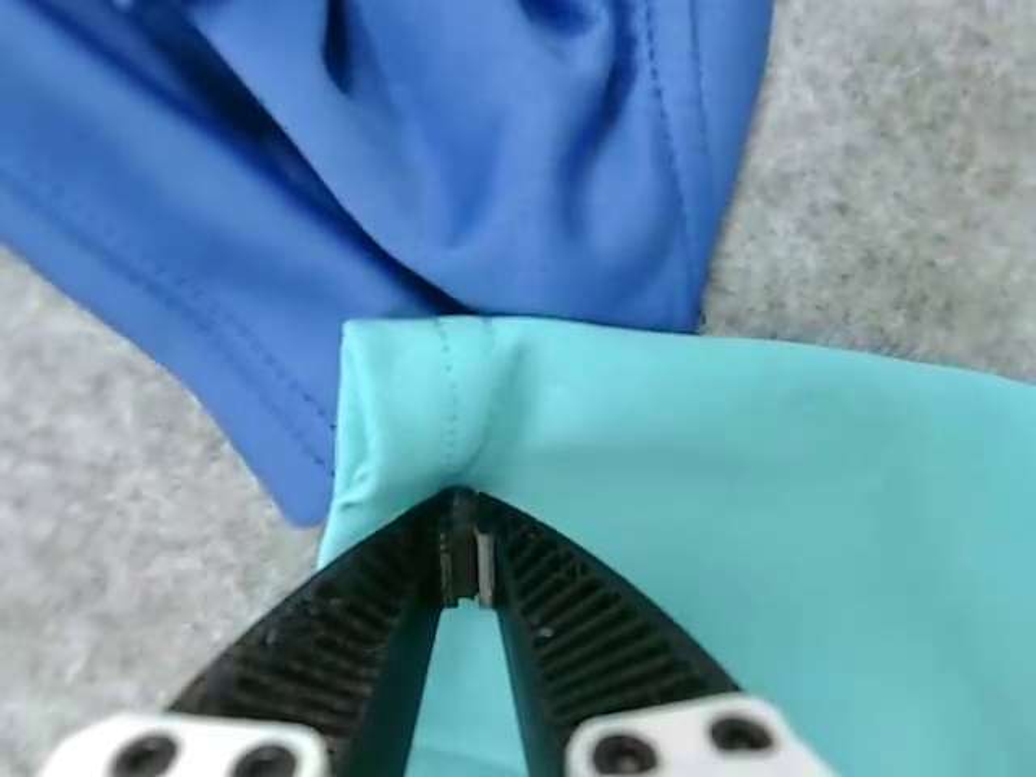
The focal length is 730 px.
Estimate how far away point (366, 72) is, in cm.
9.9
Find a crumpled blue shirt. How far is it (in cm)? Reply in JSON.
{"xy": [488, 162], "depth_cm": 9.4}
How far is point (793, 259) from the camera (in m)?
0.126
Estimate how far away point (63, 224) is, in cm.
11.3
